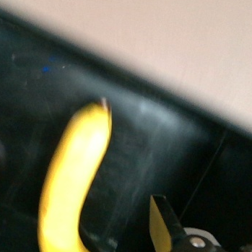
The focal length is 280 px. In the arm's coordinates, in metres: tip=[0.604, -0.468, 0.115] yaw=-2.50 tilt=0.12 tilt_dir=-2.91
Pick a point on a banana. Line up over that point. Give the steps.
Banana: pixel (69, 196)
Going straight down, the gripper lands at: (63, 168)
Error right in the picture ≈ 0.004 m
Error up in the picture ≈ -0.024 m
Picture right, in the arm's axes = (cos(yaw), sin(yaw)) = (cos(-2.50), sin(-2.50)) = (-0.801, -0.598)
Picture up, in the arm's axes = (-sin(yaw), cos(yaw)) = (0.598, -0.801)
Move = error right × picture right + error up × picture up = 0.004 × (-0.801, -0.598) + (-0.024) × (0.598, -0.801) = (-0.018, 0.017) m
Goal = tip + move = (0.604, -0.468) + (-0.018, 0.017) = (0.586, -0.451) m
Distance to move = √((-0.018)² + 0.017²) = 0.025 m
Lined up before moving (within 0.02 m)? 0.025 ≥ 0.02, so no
